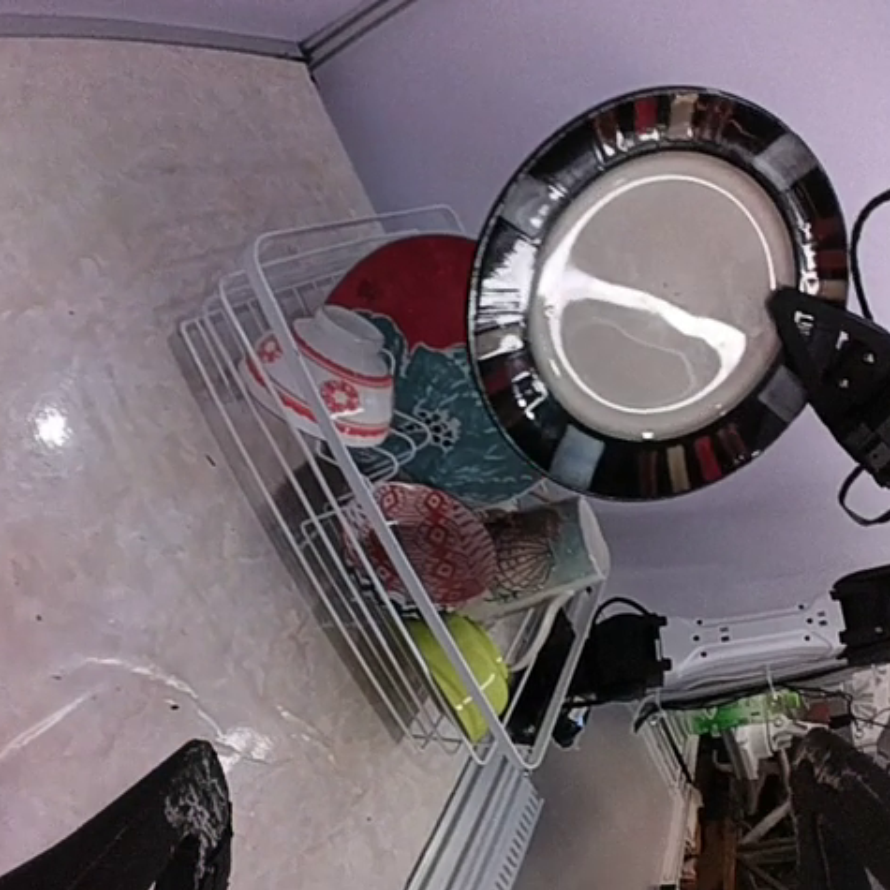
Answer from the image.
- Sharing only one half of the picture, left or right, which half would mostly show the plate @ (x=656, y=291)?
- right
- If something struck the plate @ (x=656, y=291) on its right as seen in the photo, would the plate @ (x=656, y=291) move toward the edge or the middle of the frame?
- the middle
